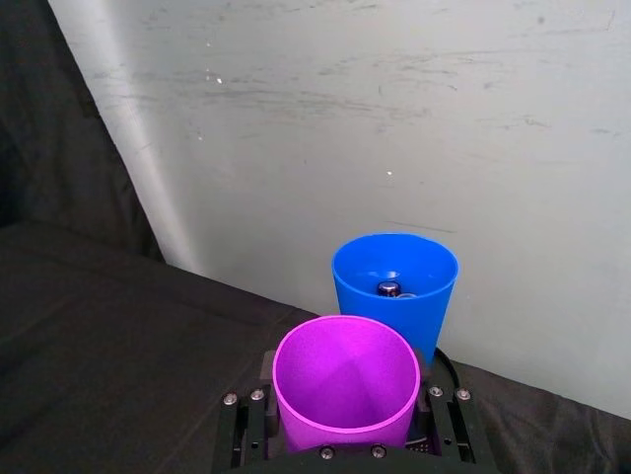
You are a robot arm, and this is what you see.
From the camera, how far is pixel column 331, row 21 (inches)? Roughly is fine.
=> Depth: 21 inches.
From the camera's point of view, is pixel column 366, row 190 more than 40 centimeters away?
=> Yes
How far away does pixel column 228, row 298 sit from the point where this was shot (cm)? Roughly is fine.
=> 46 centimeters or so.
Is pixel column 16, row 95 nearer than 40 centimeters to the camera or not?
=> No
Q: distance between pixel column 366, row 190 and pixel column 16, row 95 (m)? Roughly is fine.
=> Straight line: 0.63 meters.
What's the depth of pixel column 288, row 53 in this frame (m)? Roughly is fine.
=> That's 0.59 meters.
